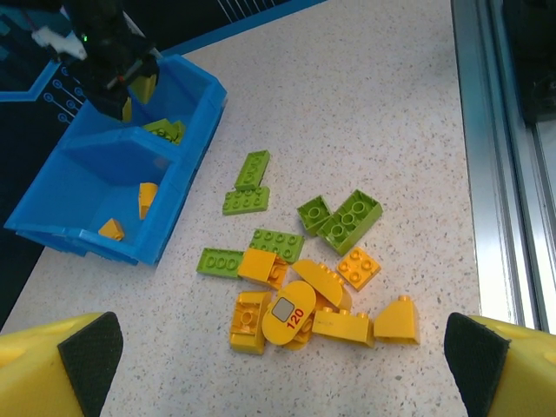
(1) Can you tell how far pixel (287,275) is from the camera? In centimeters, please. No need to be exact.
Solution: 37 cm
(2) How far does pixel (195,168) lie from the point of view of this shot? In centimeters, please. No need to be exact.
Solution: 53 cm
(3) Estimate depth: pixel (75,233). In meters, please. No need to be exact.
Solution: 0.40 m
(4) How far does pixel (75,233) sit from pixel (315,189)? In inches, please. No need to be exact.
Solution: 11 in
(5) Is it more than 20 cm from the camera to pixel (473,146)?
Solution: yes
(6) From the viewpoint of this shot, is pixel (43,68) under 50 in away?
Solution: yes
